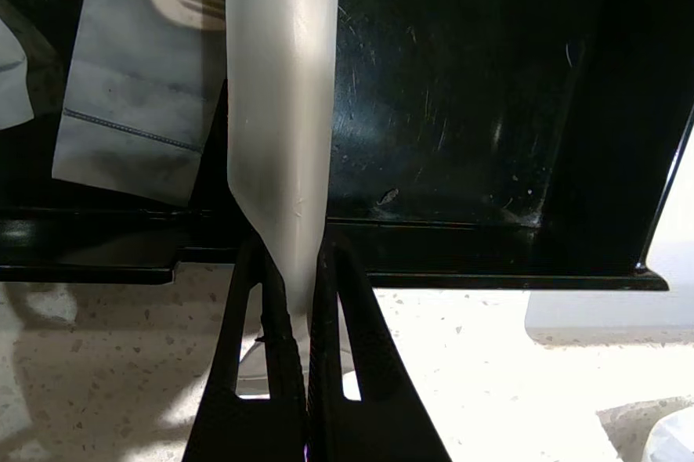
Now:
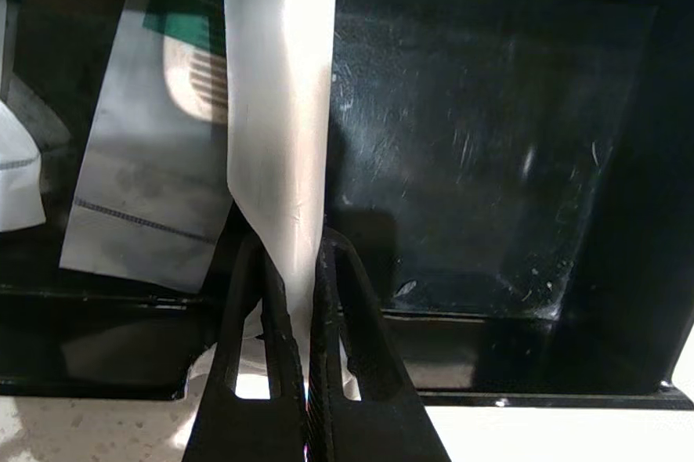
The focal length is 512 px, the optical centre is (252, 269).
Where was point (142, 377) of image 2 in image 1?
[134, 264]
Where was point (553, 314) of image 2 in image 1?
[535, 222]
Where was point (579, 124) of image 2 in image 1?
[552, 26]
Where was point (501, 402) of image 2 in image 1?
[481, 282]
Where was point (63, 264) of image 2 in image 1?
[54, 175]
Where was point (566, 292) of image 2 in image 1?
[546, 199]
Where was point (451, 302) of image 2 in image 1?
[434, 211]
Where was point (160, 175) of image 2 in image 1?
[146, 83]
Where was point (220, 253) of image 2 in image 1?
[207, 162]
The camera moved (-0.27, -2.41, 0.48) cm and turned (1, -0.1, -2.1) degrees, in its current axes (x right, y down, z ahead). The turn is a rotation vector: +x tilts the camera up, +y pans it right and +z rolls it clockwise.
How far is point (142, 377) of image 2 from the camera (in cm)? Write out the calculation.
Same point in image 1: (134, 264)
Lens distortion: small
Corrected for the turn = (134, 264) rotated by (-1, 0.1, 2.1) degrees = (135, 269)
Shift in y = 269 - 377 = -108 px
Pixels from centre = 269 - 269 = 0 px
Depth = (focal length · move down - pixels from centre · move ahead) / shift = (512 · (-2.41) - 0 · 0.48) / (-108) = (-1233.92 - 0) / (-108) = -1233.92 / (-108) = 11.4 cm
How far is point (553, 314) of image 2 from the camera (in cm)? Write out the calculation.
Same point in image 1: (535, 222)
Lens distortion: small
Corrected for the turn = (535, 222) rotated by (-1, 0.1, 2.1) degrees = (537, 241)
Shift in y = 241 - 314 = -73 px
Pixels from centre = 241 - 269 = -28 px
Depth = (focal length · move down - pixels from centre · move ahead) / shift = (512 · (-2.41) - (-28) · 0.48) / (-73) = (-1233.92 - (-13.44)) / (-73) = -1220.48 / (-73) = 16.7 cm
